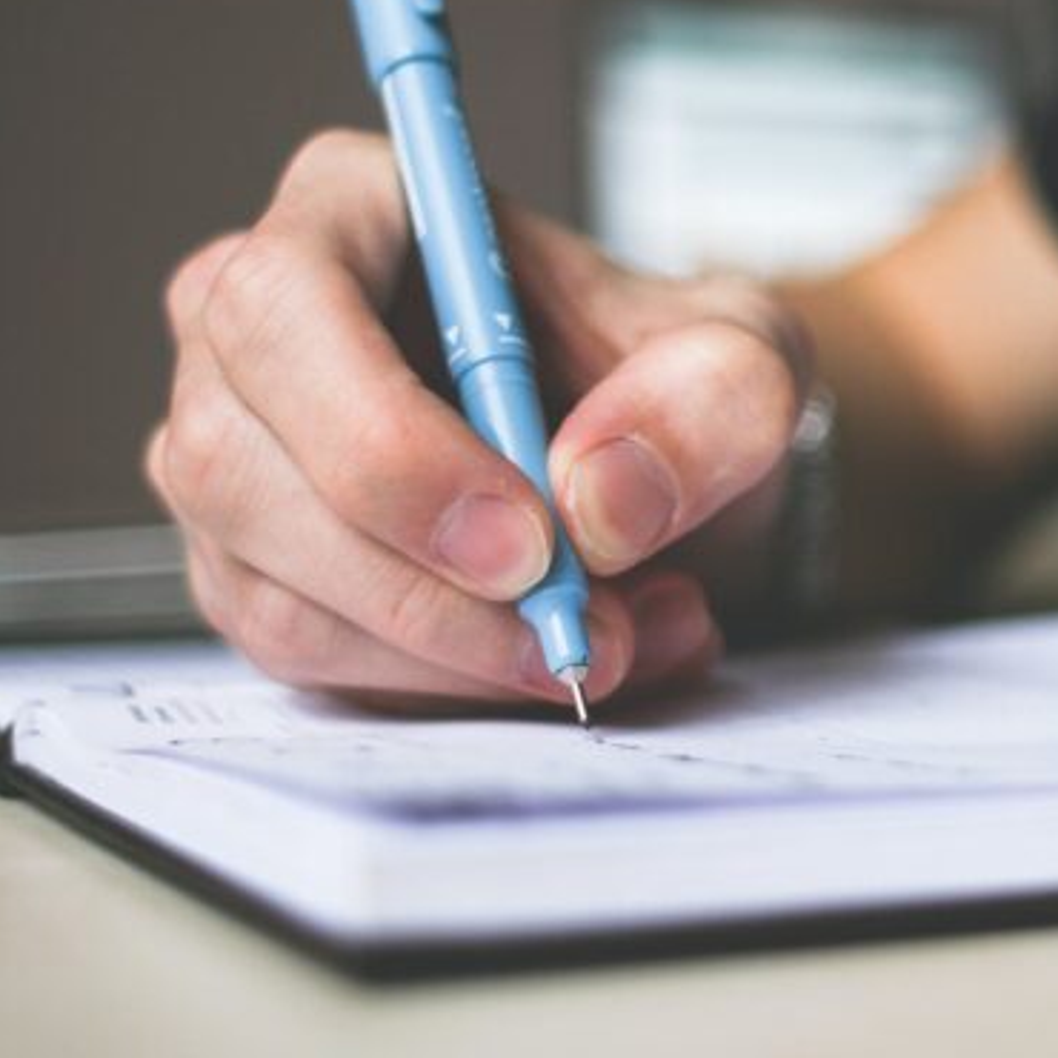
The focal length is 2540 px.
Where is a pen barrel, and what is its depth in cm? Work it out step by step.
Position in the image: (470, 278)
Edges: (407, 61), (561, 587)
Apparent size = √((561 - 407)² + (587 - 61)²) = 548 px
Real size ≈ 8.4 cm
Depth = focal length × real size / apparent size = 2540 × 8.4 / 548 = 38.9 cm
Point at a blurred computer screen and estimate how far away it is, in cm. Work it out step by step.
Position in the image: (776, 130)
Edges: (584, 150), (1002, 107)
Apparent size = √((1002 - 584)² + (150 - 107)²) = 420 px
Real size ≈ 20.0 cm
Depth = focal length × real size / apparent size = 2540 × 20.0 / 420 = 121.0 cm
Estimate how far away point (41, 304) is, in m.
1.23
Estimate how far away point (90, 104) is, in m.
1.24
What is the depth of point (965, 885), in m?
0.31
